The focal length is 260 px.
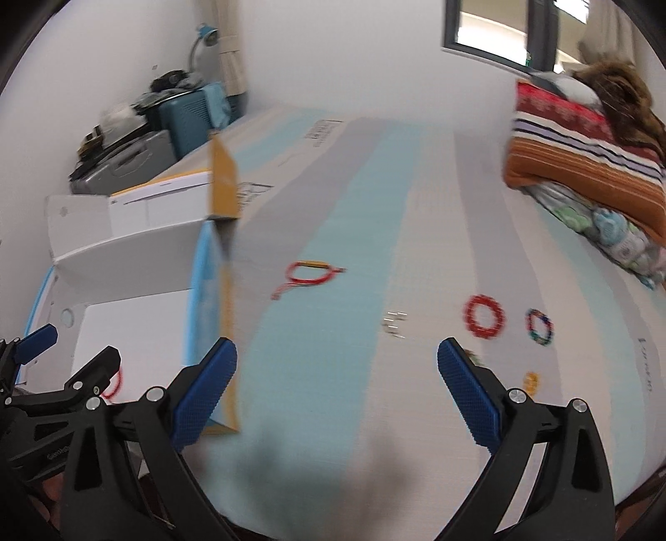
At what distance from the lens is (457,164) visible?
2.491 ft

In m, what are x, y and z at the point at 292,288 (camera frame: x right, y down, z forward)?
(-0.069, 0.024, 0.367)

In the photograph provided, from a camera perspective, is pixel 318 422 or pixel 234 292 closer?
pixel 318 422

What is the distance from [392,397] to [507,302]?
254 millimetres

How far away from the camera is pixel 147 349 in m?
0.277

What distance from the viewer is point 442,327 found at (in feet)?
1.069

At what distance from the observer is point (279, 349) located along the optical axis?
299 millimetres

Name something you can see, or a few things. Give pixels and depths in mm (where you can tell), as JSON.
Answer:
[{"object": "bed", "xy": [375, 233], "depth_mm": 475}, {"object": "red cord bracelet", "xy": [310, 273]}, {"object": "red bead bracelet", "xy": [484, 317]}]

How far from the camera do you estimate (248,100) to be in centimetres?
110.4

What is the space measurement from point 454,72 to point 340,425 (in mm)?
1261

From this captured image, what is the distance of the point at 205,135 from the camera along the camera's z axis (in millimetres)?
949

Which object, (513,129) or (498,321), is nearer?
(498,321)

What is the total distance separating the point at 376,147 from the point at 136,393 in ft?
3.049

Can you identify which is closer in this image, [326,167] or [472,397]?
[472,397]

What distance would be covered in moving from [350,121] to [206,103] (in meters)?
0.677

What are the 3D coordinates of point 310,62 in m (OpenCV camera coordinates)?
(-0.139, -0.989, 0.908)

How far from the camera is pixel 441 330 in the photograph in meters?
0.322

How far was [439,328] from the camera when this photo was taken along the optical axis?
325 millimetres
